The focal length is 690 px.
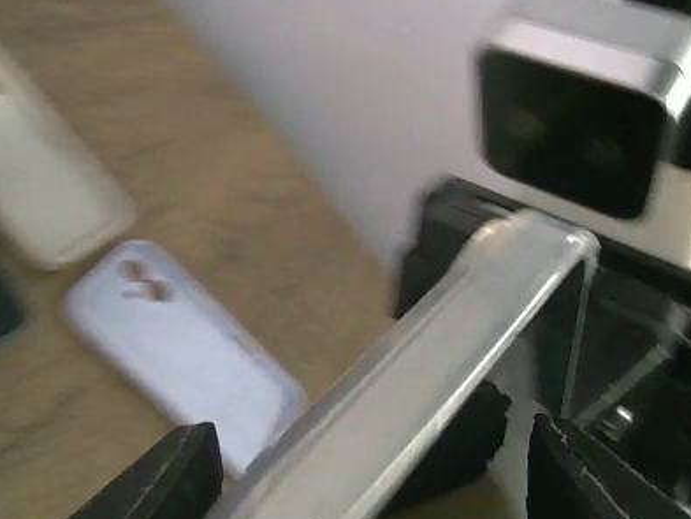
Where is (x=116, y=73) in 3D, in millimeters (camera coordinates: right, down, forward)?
(-169, -138, 507)

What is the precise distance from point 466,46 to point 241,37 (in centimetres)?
22.0

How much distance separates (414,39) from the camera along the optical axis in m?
0.61

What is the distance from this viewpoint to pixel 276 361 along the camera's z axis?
477mm

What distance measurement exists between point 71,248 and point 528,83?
0.32m

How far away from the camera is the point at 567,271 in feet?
0.32

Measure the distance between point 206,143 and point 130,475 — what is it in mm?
489

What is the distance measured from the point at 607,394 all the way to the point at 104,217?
34.8 cm

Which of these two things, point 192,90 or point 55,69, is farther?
point 192,90

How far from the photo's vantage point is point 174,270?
44.5cm

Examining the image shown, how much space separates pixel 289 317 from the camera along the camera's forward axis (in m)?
0.51

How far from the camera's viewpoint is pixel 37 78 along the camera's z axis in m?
0.45

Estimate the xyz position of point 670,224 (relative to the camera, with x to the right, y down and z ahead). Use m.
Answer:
(0.079, -0.009, 0.164)

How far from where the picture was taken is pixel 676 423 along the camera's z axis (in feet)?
0.59

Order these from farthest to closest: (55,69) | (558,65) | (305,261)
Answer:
1. (305,261)
2. (55,69)
3. (558,65)

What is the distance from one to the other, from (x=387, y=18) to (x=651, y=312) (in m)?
0.50

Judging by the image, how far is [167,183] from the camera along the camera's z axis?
487 mm

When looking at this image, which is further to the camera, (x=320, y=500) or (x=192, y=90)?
(x=192, y=90)

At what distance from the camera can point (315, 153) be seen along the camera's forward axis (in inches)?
26.99

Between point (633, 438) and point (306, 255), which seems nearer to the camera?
point (633, 438)

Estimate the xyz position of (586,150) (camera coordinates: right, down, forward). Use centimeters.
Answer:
(5.2, -2.4, 14.6)

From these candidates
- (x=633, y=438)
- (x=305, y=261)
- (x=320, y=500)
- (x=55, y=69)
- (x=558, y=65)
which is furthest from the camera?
(x=305, y=261)

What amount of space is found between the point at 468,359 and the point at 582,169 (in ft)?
0.29
